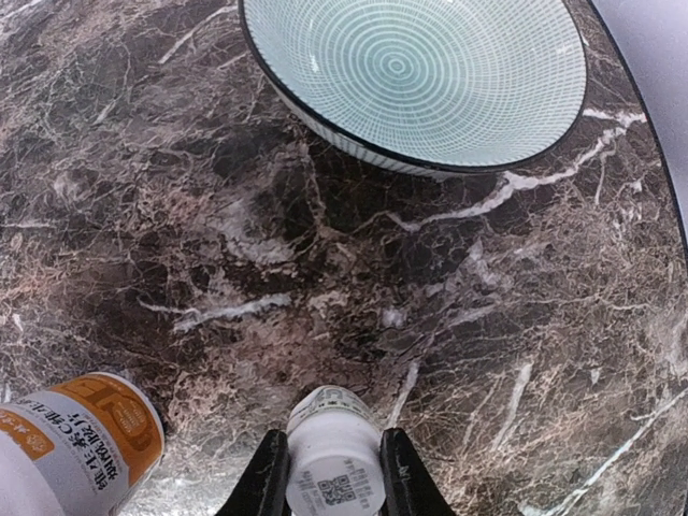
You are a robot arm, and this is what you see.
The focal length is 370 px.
[request] what depth is the point at x=226, y=155 at
A. 625 millimeters
B. 138 millimeters
C. 1332 millimeters
D. 293 millimeters
[reply] B
[request] Give the depth of the point at x=378, y=19 relative to the camera.
A. 195 millimeters
B. 81 millimeters
C. 303 millimeters
D. 126 millimeters
[reply] D
[request] Please report the distance between the lens and the point at x=205, y=120.
A. 90 millimeters
B. 138 millimeters
[reply] B
[request] What depth does the camera see the point at x=211, y=304 at?
A. 133 millimeters
B. 68 millimeters
[reply] A
